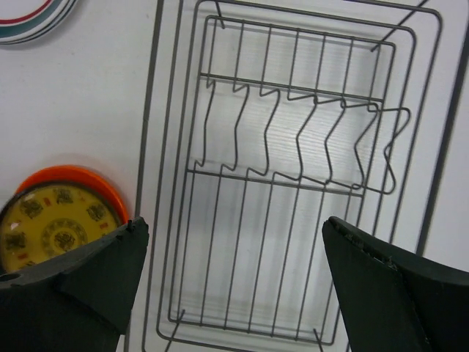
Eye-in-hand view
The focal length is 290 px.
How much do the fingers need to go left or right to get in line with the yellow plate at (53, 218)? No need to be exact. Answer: Left 21 centimeters
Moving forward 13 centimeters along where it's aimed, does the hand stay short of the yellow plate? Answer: No
